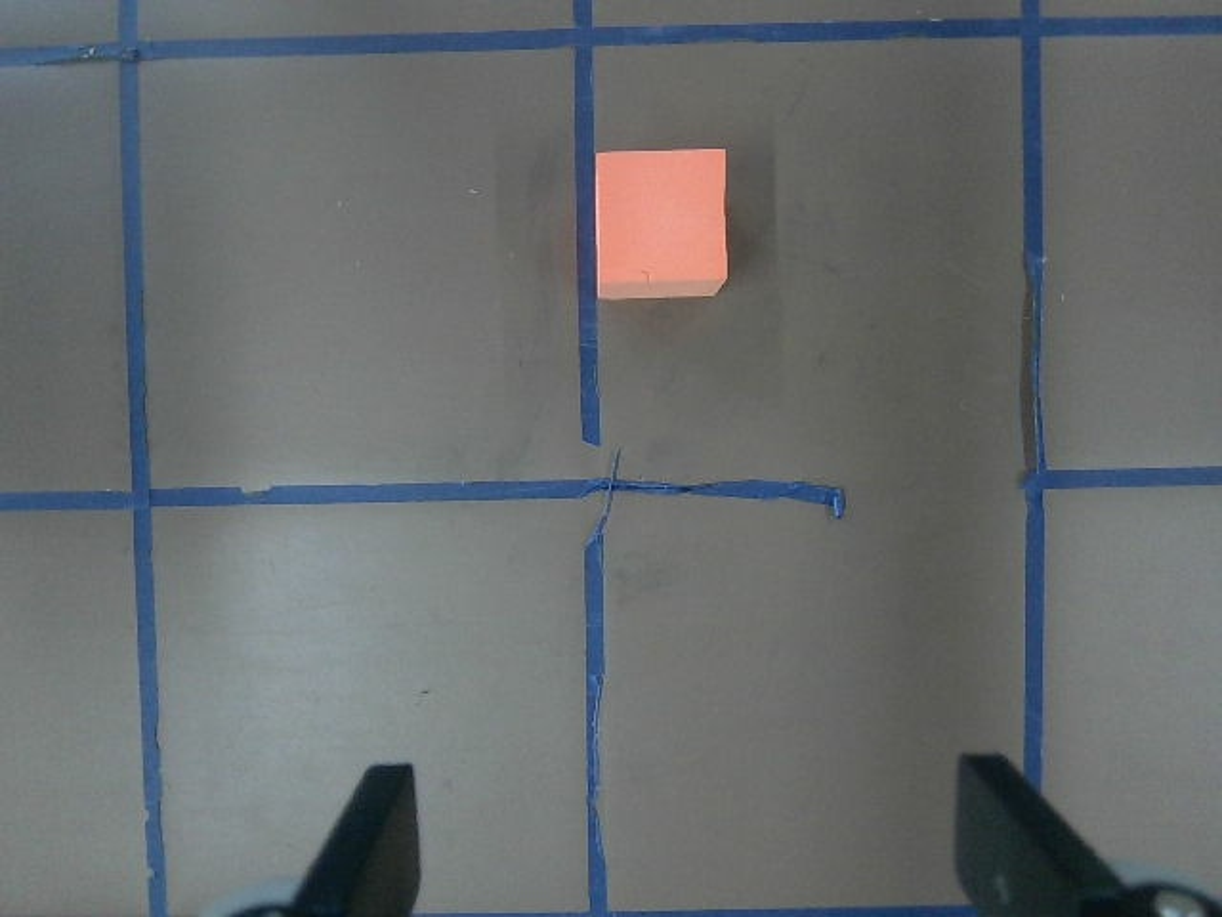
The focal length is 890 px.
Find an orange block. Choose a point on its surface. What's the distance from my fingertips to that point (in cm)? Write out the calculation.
Where the fingertips would meet: at (680, 781), depth ≈ 16.0 cm
Orange block: at (659, 195), depth ≈ 41.5 cm
Forward = object depth - fingertip depth = 41.5 - 16.0 = 25.5 cm
Right of the fingertips ≈ 1.0 cm
Down from the fingertips ≈ -18.2 cm
Total distance = √(forward² + right² + down²) = √(25.5² + 1.0² + (-18.2)²) = 31.3 cm
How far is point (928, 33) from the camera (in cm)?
46.7
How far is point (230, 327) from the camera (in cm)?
47.7
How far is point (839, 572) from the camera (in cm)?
47.9
